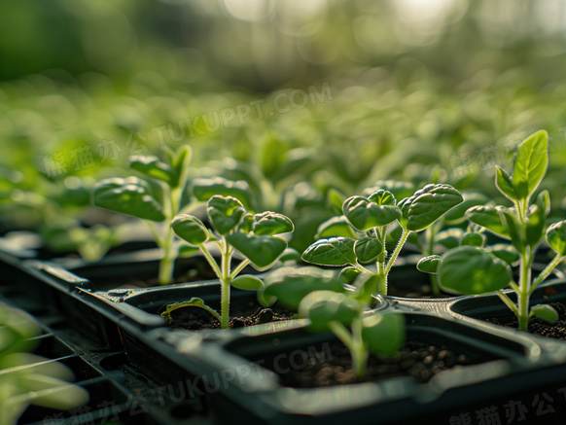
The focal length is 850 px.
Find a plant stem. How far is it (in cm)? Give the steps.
Position in the image: (393, 260)
Opposite edges: (381, 293), (406, 230)
Apparent size = √((406 - 381)² + (293 - 230)²) = 68 px
Actual size ≈ 2.0 cm
Distance = focal length · actual size / apparent size = 850 · 2.0 / 68 = 25.0 cm
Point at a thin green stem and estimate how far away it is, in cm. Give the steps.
Position in the image: (524, 288)
Opposite edges: (522, 330), (527, 246)
Apparent size = √((527 - 522)² + (330 - 246)²) = 84 px
Actual size ≈ 2.3 cm
Distance = focal length · actual size / apparent size = 850 · 2.3 / 84 = 23.3 cm
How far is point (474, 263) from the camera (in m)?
0.206
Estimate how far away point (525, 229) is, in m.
0.223
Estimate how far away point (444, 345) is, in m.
0.229
